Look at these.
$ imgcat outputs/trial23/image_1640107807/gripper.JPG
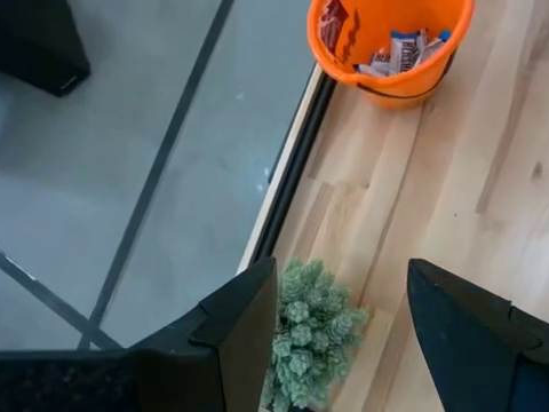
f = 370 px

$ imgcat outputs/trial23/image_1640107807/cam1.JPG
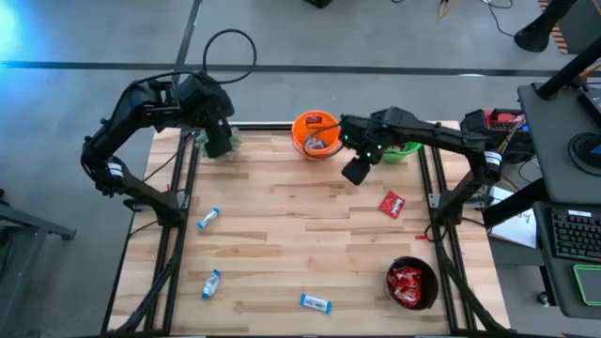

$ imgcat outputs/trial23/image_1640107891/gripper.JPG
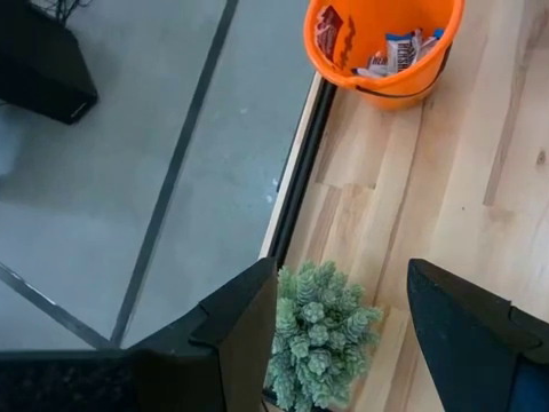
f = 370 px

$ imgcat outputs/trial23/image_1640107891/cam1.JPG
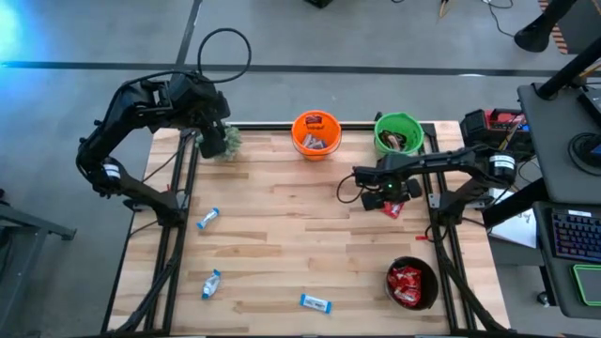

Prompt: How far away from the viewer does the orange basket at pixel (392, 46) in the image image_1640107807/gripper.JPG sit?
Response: 0.46 metres

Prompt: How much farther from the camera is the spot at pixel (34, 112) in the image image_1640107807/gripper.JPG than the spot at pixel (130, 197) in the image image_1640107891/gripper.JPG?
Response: 0.37 metres

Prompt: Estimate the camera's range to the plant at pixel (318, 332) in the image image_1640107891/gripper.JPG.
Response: 0.35 metres

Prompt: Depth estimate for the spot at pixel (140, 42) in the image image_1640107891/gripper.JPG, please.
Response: 2.13 metres

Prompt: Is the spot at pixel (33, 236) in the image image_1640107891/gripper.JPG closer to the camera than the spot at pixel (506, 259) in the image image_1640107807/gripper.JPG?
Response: nope

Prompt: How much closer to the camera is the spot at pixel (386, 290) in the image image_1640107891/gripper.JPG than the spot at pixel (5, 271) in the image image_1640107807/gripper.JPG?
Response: 1.73 metres

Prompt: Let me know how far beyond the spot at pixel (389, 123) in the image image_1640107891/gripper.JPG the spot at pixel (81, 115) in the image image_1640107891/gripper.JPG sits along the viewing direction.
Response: 1.77 metres

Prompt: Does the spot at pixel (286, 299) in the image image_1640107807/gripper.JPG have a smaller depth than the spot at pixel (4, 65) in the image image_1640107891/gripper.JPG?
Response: yep

